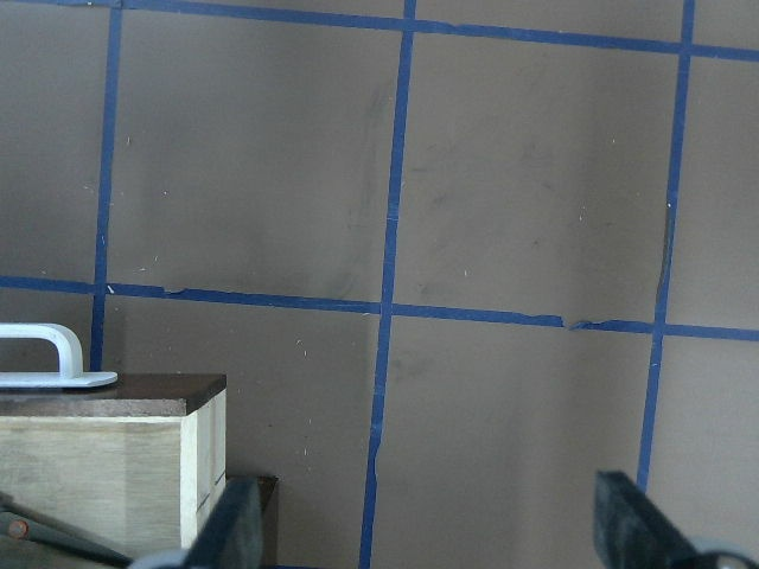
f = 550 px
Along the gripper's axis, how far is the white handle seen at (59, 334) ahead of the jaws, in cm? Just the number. 19.0
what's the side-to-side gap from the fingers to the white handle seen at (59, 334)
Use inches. left: 8.6
